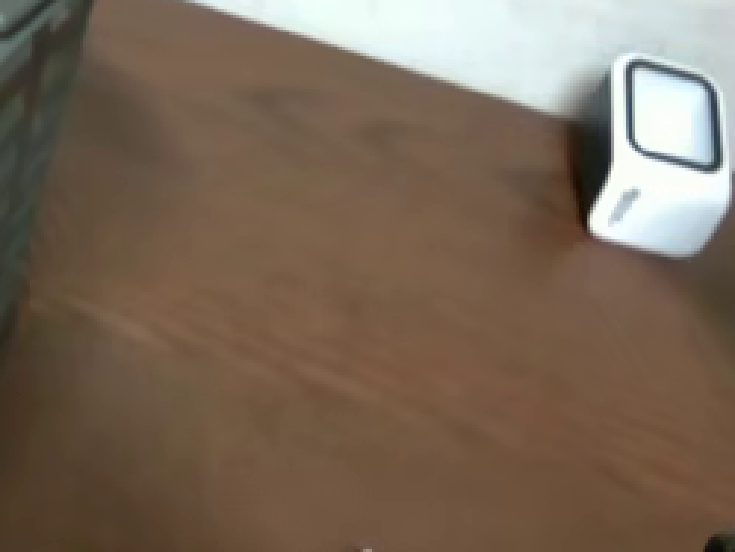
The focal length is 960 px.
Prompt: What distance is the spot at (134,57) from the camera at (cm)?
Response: 67.2 cm

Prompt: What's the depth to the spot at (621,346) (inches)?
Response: 24.8 in

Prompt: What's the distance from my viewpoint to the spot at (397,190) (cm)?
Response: 66.1 cm

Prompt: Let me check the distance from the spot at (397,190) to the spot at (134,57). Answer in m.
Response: 0.211 m

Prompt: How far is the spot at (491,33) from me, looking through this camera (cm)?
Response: 75.2 cm

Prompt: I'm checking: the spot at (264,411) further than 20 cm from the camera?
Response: yes

